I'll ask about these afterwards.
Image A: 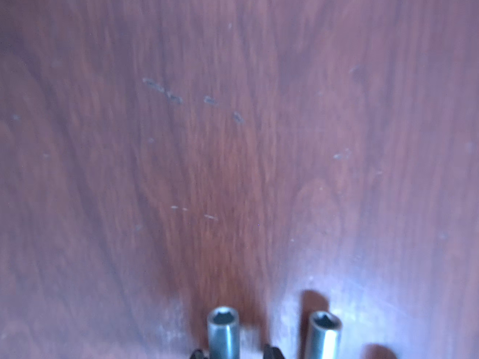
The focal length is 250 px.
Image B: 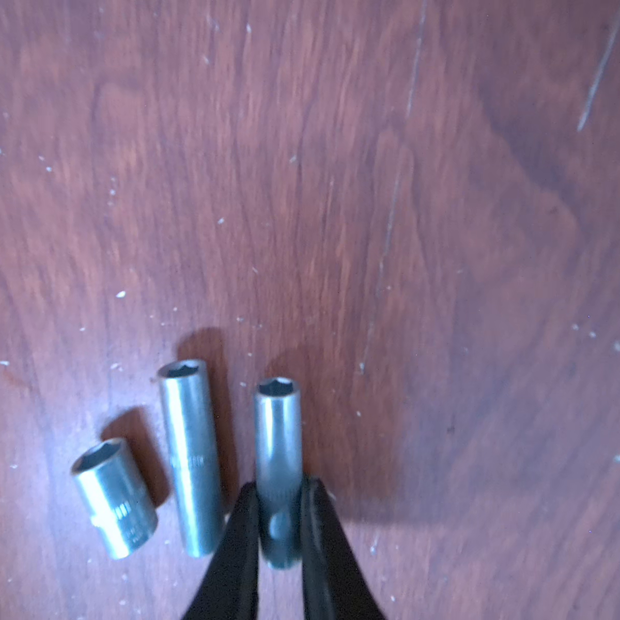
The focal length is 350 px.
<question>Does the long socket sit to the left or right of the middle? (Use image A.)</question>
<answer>Right</answer>
